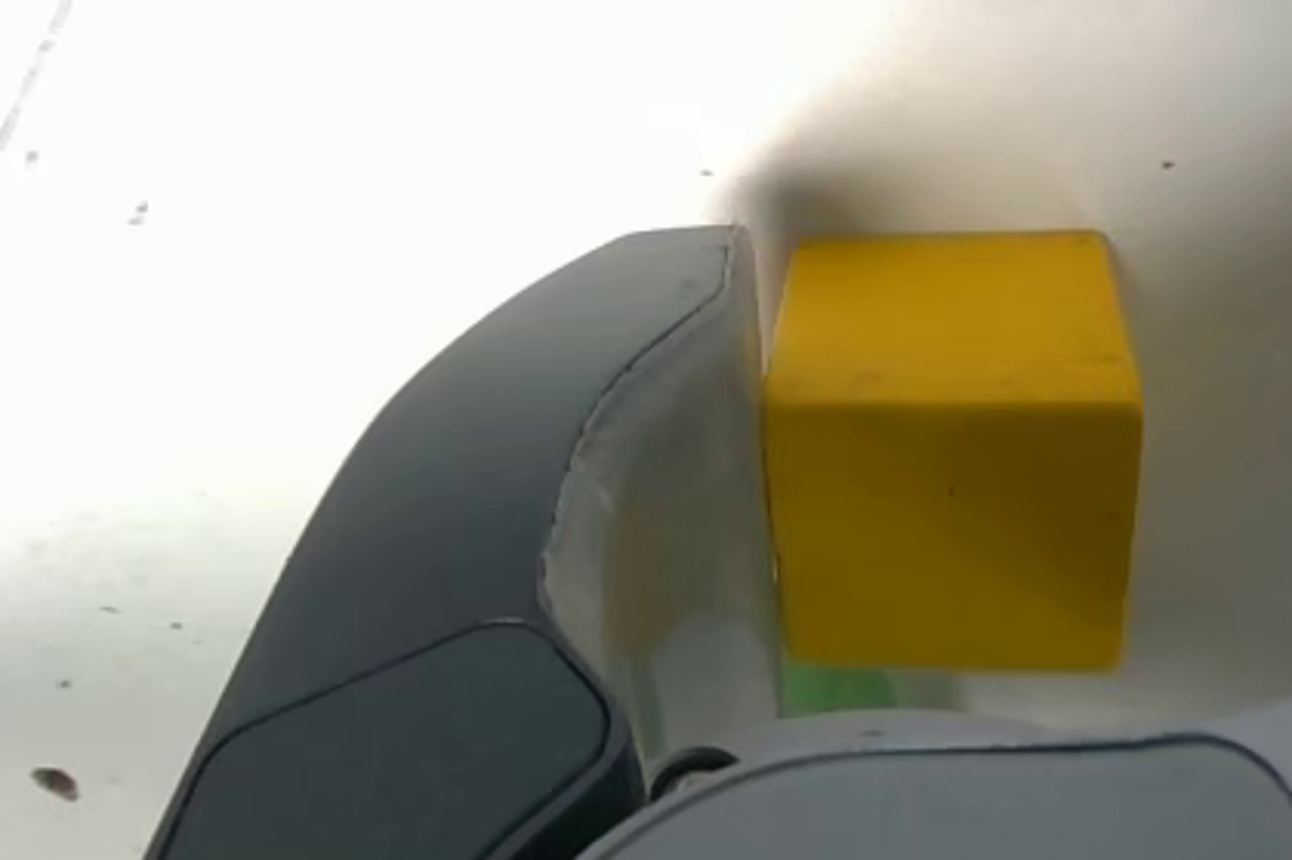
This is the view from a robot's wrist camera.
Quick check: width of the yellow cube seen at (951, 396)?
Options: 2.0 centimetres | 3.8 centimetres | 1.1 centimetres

3.8 centimetres

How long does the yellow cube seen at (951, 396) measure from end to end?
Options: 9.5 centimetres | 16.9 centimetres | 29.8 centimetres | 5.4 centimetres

5.4 centimetres

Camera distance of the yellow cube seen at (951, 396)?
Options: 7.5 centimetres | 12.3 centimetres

12.3 centimetres

